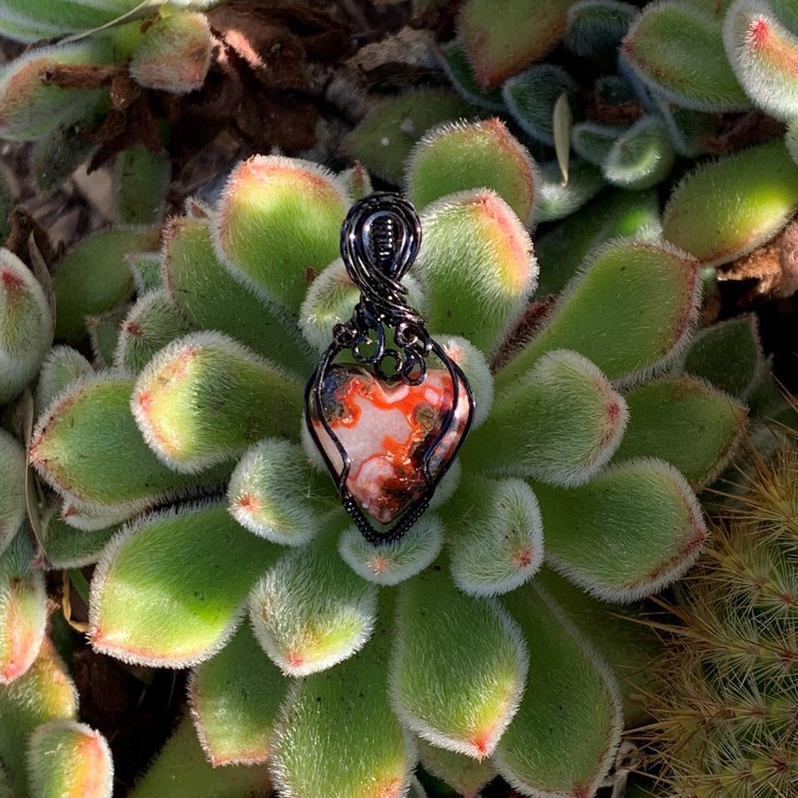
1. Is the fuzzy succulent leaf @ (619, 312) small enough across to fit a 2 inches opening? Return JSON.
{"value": true}
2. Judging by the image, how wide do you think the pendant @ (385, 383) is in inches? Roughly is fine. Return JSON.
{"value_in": 1}
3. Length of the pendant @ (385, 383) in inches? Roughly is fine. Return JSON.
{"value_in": 2}
